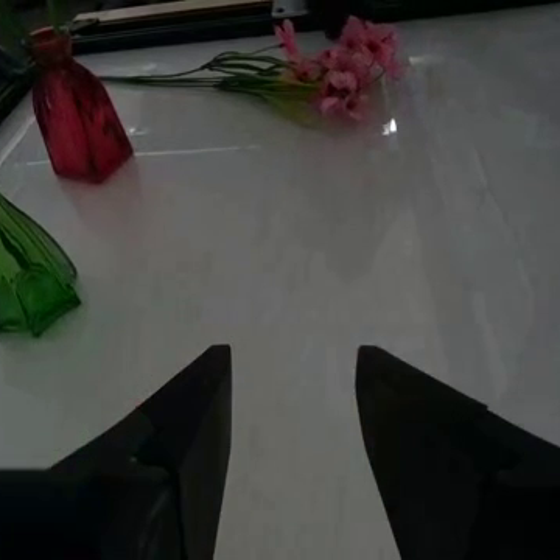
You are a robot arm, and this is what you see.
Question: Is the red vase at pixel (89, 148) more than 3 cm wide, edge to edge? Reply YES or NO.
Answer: YES.

